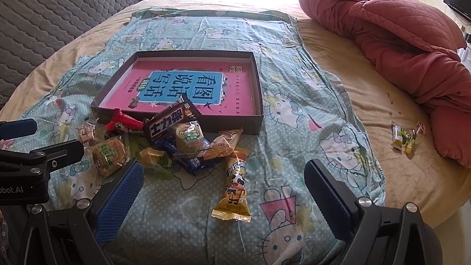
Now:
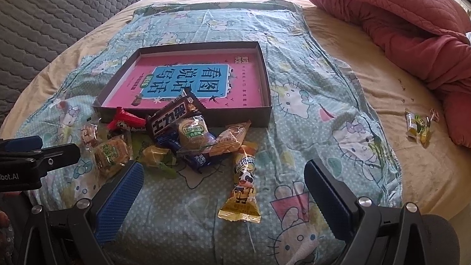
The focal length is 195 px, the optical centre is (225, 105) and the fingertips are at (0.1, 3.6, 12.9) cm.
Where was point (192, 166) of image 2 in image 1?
[187, 168]
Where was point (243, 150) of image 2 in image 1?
[235, 155]
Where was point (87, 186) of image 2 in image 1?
[84, 183]
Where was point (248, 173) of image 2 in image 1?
[240, 176]
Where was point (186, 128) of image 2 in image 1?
[183, 132]
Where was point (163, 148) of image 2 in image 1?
[159, 151]
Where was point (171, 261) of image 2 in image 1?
[165, 259]
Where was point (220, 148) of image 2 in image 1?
[214, 152]
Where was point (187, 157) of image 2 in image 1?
[182, 160]
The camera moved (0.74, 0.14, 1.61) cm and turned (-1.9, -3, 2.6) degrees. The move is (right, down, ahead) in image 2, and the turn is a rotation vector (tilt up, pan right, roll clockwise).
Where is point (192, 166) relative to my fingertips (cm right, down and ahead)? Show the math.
Match in image 1: (187, 168)
Lens distortion: small
Corrected for the turn = (187, 168) rotated by (1.9, 3, -2.6) degrees = (201, 162)
Parallax in x = 201 - 192 = 9 px, too small to triangulate
Estimated depth ≈ 22.6 cm
Right of the camera ≈ -3.9 cm
Down from the camera ≈ 7.4 cm
Offset = (right, down, depth) - fingertips = (-3.9, 7.4, 22.6) - (0.1, 3.6, 12.9) = (-4.0, 3.8, 9.7) cm
Between the fingers? no
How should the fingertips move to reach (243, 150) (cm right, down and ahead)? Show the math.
Match in image 1: (235, 155)
Lens distortion: small
Corrected for the turn = (235, 155) rotated by (1.9, 3, -2.6) degrees = (247, 148)
Parallax in x = 247 - 243 = 4 px, too small to triangulate
Estimated depth ≈ 23.0 cm
Right of the camera ≈ 2.2 cm
Down from the camera ≈ 5.5 cm
Offset = (right, down, depth) - fingertips = (2.2, 5.5, 23.0) - (0.1, 3.6, 12.9) = (2.1, 1.9, 10.1) cm
Between the fingers? no
